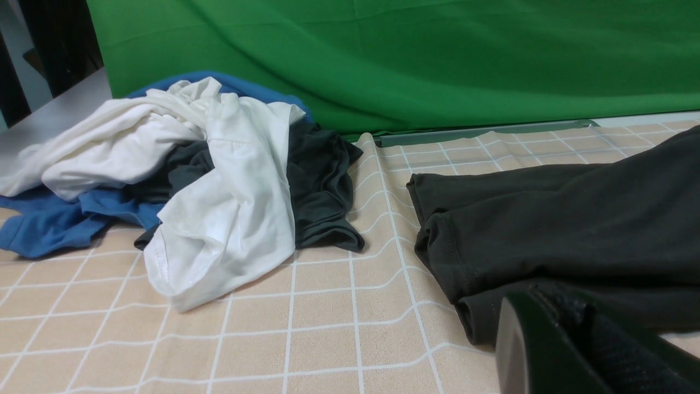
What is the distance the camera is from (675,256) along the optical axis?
326mm

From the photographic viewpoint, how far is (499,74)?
641 mm

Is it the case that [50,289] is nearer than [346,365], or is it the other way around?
[346,365]

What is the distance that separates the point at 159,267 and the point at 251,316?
0.304 ft

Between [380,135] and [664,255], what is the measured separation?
1.280ft

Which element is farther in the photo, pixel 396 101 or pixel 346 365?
pixel 396 101

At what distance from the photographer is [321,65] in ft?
2.037

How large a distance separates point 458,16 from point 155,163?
39.4cm

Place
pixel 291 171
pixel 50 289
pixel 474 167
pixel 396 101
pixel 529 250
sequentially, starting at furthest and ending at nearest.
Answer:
pixel 396 101 > pixel 474 167 > pixel 291 171 > pixel 50 289 > pixel 529 250

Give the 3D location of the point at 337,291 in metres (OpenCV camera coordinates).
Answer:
(-0.011, 0.068, 0.381)

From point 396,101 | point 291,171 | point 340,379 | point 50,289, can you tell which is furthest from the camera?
point 396,101

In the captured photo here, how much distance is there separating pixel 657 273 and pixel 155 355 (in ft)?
1.101

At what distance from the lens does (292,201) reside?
0.471 meters

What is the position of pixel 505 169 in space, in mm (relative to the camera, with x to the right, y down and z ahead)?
(167, -36, 540)

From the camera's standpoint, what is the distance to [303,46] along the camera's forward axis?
61.2cm

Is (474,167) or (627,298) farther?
(474,167)

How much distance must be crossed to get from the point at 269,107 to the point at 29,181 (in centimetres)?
26.4

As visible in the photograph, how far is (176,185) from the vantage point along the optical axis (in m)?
0.474

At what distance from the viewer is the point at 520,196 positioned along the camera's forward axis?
1.392ft

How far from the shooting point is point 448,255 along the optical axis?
376 millimetres

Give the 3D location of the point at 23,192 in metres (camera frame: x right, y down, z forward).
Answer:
(-0.362, -0.011, 0.547)

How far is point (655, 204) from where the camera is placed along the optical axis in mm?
382

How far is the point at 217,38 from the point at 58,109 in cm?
40.7
